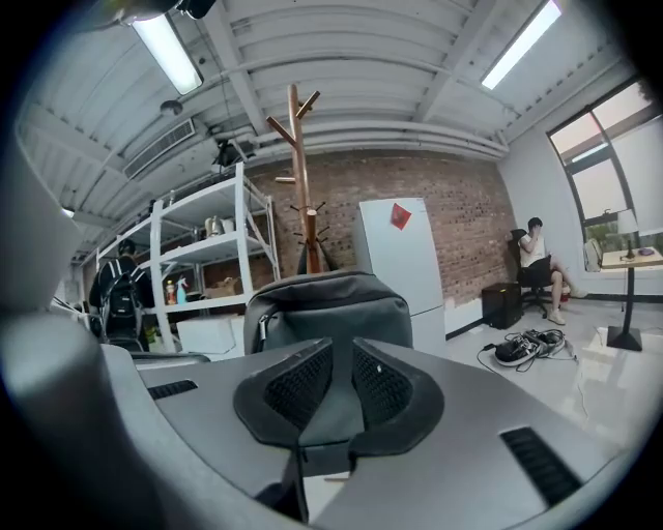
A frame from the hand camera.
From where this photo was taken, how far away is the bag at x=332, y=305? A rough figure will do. Roughly 23 centimeters
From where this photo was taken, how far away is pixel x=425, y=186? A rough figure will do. Roughly 168 centimeters
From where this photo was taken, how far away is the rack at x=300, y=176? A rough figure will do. Roughly 33 centimeters
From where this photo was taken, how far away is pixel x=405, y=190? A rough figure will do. Roughly 166 centimeters
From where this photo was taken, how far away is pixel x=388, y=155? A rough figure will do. Roughly 169 centimeters
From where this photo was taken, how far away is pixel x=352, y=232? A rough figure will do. Roughly 148 centimeters
